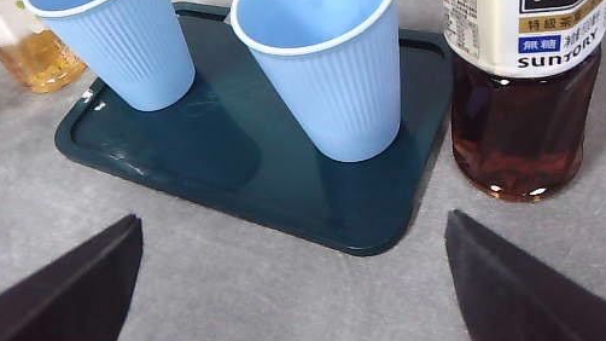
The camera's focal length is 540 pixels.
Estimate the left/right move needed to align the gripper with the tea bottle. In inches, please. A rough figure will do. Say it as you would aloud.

three inches right

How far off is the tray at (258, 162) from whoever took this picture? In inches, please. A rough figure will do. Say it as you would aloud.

thirteen inches

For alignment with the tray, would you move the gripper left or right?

left

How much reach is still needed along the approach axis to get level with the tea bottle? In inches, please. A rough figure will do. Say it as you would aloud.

three inches

